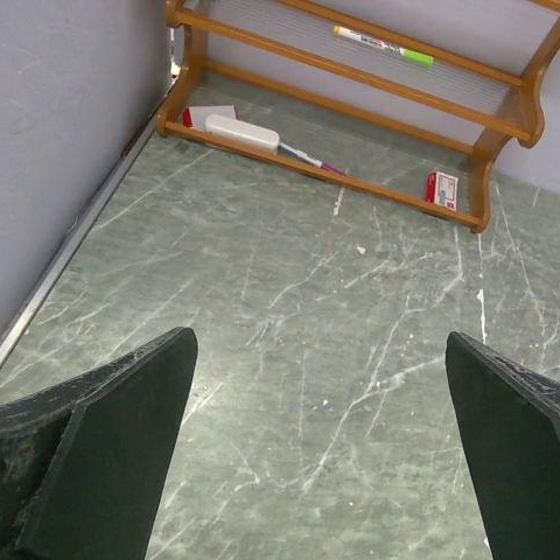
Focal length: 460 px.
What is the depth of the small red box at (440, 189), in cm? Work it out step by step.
Real span ≈ 4.5 cm
Endpoints: (427, 188), (456, 191)
Span in the image = √((456 - 427)² + (191 - 188)²) = 29 px
Depth = focal length · real span / span in the image = 460 · 4.5 / 29 = 71.4 cm
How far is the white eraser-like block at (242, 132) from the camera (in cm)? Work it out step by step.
Real span ≈ 10.3 cm
Endpoints: (205, 121), (278, 143)
Span in the image = √((278 - 205)² + (143 - 121)²) = 76 px
Depth = focal length · real span / span in the image = 460 · 10.3 / 76 = 62.3 cm
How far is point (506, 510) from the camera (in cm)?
9.8
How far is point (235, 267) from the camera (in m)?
0.553
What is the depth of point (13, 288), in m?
0.462
